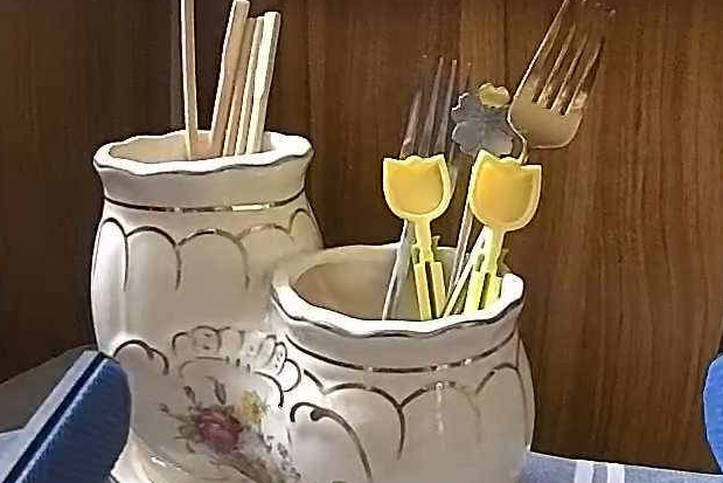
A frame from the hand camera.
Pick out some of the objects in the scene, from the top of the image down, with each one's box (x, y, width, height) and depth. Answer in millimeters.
- wooden chopstick: [242, 11, 38, 143], 298 mm
- metal fork: [381, 57, 80, 262], 275 mm

